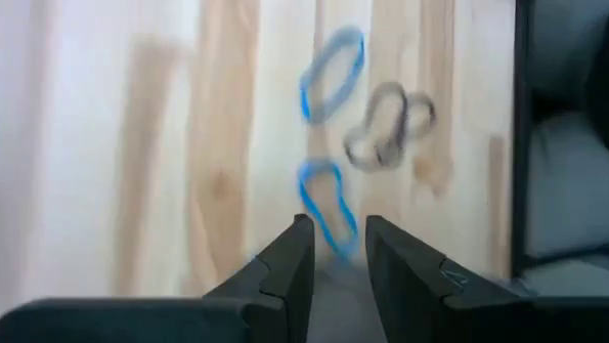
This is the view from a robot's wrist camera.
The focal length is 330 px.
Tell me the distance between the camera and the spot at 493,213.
Close to 29.2 cm.

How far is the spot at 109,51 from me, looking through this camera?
Maybe 23.1 cm.

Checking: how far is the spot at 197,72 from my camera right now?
It's 24.4 cm away.

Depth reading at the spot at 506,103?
Somewhere near 29.8 cm.

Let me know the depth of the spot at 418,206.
Somewhere near 27.6 cm.

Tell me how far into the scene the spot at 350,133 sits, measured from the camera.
It's 26.6 cm away.

